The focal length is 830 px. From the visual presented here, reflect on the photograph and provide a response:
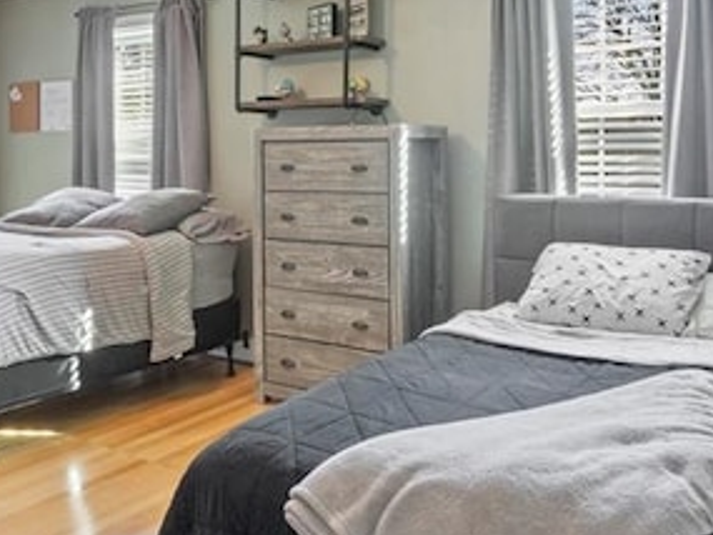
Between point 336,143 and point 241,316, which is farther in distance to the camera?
point 241,316

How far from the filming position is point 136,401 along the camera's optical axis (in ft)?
13.7

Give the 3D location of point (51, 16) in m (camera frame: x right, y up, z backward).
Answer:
(-2.16, 1.78, -5.66)

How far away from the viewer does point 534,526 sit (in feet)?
4.80

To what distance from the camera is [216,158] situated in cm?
488

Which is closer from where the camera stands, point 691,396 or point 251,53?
point 691,396

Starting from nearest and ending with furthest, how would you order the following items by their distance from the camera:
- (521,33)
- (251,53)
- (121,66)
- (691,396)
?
(691,396), (521,33), (251,53), (121,66)

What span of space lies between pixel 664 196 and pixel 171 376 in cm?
273

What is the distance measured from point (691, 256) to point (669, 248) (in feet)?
0.53

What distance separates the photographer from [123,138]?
5308mm

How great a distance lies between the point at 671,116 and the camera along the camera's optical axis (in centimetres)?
333

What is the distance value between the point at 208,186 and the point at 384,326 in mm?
1699

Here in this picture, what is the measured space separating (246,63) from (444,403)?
310 centimetres

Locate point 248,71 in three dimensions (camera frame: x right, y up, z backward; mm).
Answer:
(-622, 1135, -4683)

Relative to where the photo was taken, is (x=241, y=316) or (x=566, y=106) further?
(x=241, y=316)

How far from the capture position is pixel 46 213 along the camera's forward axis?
451 centimetres

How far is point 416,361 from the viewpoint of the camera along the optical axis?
8.17ft

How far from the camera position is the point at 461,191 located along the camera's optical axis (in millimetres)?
3976

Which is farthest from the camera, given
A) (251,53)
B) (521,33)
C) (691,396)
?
(251,53)

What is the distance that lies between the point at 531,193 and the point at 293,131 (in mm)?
1132

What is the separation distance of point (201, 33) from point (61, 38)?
1.43 metres

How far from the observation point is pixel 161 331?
4.10 m

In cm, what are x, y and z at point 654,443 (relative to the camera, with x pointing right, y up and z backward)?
(58, -33, -170)
